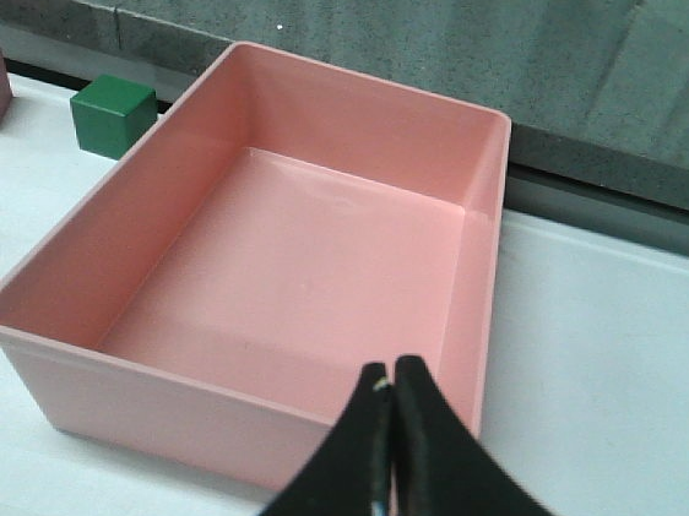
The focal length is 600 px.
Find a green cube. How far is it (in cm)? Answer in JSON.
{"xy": [113, 110], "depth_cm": 49.1}
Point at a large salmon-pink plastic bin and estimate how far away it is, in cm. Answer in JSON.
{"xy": [296, 231], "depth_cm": 49.3}
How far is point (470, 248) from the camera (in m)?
0.466
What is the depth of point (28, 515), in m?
0.311
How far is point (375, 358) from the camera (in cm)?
41.8
